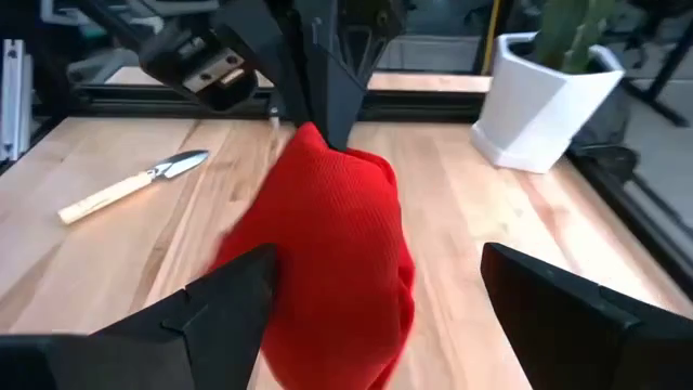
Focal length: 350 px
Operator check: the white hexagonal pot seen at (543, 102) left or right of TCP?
right

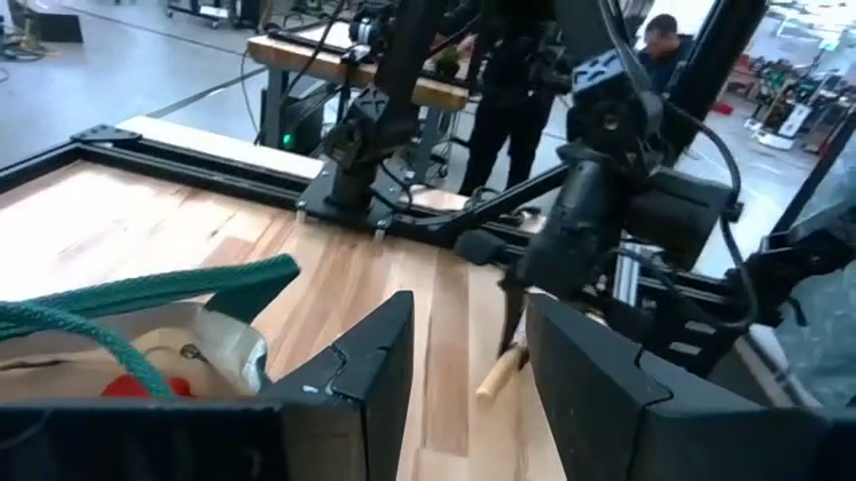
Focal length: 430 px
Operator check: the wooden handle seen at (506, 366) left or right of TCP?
right

